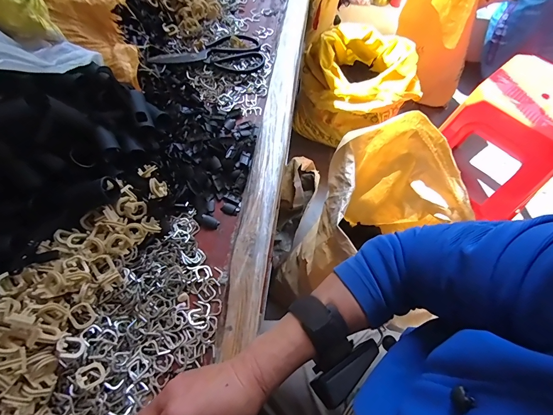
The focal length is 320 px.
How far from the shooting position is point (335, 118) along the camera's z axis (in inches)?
46.71

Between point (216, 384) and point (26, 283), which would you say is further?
point (26, 283)

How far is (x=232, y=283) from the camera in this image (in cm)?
37.2

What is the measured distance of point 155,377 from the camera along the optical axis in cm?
33.3

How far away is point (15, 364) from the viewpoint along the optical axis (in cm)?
27.8

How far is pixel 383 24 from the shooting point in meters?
1.640

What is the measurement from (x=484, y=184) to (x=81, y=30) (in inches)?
59.62

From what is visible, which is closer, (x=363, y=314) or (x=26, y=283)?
(x=363, y=314)

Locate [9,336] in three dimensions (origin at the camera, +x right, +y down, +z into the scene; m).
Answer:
(-0.245, 0.118, 0.292)

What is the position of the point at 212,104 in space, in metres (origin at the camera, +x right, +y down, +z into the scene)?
(-0.108, -0.175, 0.538)

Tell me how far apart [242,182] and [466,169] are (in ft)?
4.283

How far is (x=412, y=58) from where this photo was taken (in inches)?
41.52

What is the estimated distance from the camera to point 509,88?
2.969ft

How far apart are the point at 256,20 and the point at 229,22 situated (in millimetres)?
60

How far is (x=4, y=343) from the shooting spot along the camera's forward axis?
0.288m

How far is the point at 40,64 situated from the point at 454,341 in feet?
1.553

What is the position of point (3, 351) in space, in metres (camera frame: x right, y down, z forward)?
(-0.238, 0.126, 0.278)

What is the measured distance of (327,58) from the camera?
108.7cm

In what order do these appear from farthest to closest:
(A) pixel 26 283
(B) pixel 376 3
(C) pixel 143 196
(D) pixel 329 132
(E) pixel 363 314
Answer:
(B) pixel 376 3, (D) pixel 329 132, (C) pixel 143 196, (A) pixel 26 283, (E) pixel 363 314

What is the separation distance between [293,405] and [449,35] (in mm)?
1434

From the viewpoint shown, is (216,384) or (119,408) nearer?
(216,384)

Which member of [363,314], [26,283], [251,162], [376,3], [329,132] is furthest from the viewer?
[376,3]

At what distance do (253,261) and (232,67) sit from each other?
1.221ft
